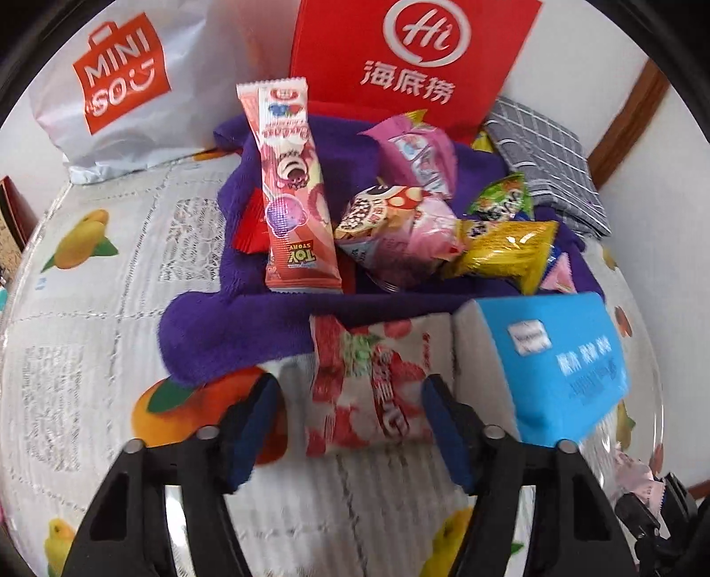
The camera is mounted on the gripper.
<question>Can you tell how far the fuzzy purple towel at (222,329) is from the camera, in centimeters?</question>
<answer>About 10.8 centimeters from the camera.</answer>
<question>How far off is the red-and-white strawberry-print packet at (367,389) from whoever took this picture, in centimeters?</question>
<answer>I'd estimate 11.3 centimeters.</answer>
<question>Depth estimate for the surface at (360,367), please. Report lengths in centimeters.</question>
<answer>Around 11.5 centimeters.</answer>
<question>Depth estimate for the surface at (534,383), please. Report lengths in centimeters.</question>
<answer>Roughly 9.4 centimeters.</answer>
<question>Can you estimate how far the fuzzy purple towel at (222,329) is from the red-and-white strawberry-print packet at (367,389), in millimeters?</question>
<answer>My estimate is 68 millimeters.</answer>
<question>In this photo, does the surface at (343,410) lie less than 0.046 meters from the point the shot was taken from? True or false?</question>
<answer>false</answer>
